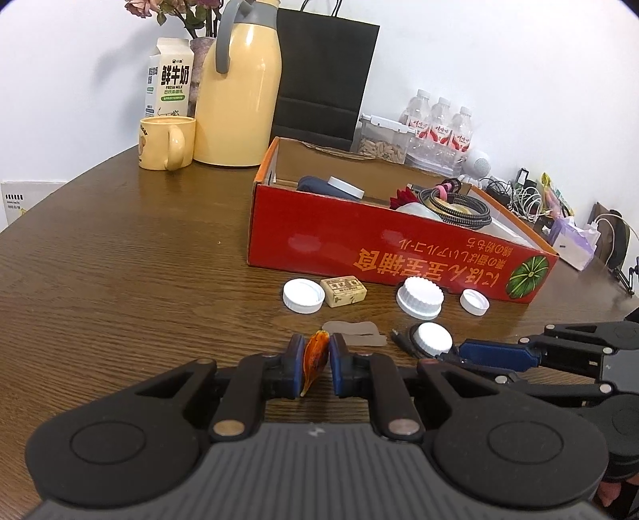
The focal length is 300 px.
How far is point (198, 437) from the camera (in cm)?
5.4
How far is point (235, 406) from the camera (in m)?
0.07
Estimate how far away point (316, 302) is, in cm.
21.0
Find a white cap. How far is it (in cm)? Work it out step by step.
Position in the image: (302, 295)
Opposite edges: (282, 292), (323, 300)
Apparent span = sqrt((323 - 282)^2 + (300 - 292)^2) = 42 px
True span ≈ 3.0 cm
Distance = focal length * true span / apparent span = 300 * 3.0 / 42 = 21.4 cm
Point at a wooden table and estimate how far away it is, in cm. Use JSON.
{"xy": [139, 280], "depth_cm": 19.9}
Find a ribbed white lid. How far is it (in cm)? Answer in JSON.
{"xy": [419, 298], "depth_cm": 22.8}
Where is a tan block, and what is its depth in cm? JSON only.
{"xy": [343, 292], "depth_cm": 22.1}
